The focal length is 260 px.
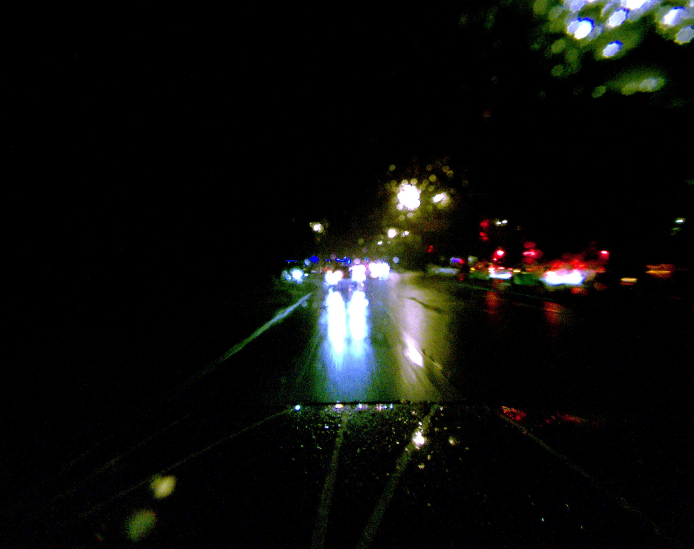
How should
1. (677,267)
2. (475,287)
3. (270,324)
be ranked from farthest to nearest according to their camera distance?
(475,287)
(677,267)
(270,324)

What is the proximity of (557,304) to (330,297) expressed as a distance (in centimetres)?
982

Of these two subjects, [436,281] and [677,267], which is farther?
[436,281]

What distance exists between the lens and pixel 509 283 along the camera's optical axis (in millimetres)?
17168

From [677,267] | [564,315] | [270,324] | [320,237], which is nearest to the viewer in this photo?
[270,324]

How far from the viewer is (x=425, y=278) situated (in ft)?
90.6

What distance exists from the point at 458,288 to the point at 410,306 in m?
7.89

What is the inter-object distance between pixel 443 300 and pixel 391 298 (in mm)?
2564

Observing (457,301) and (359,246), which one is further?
(359,246)

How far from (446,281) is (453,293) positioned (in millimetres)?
7622

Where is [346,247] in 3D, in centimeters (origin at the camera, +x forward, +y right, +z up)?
(6662, -8, 683)

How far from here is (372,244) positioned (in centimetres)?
6421

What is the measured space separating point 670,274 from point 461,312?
7.57m

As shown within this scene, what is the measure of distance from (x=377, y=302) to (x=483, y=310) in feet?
14.0

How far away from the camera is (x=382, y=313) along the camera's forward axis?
915 cm

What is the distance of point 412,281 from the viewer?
25.2 metres

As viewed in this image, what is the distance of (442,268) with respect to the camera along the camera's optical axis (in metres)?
43.1

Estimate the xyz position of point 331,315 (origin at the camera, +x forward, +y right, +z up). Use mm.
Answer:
(8972, -519, -1399)

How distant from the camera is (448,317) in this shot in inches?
316

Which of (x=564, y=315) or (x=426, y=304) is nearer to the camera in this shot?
(x=564, y=315)

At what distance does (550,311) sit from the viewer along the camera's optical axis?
28.4 ft

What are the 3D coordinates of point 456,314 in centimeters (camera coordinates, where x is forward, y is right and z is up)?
(860, 359, -129)

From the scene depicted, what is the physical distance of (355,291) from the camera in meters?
17.7
